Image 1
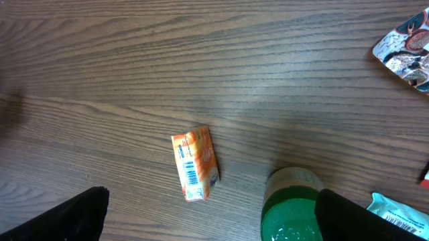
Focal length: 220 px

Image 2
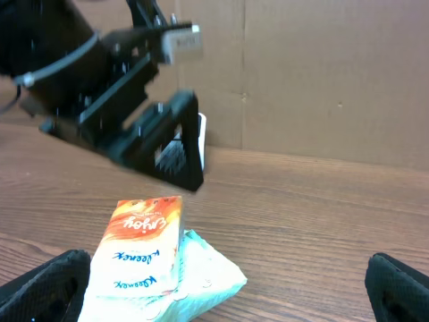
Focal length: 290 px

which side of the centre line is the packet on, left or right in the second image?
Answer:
Left.
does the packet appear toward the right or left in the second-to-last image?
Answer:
Right.
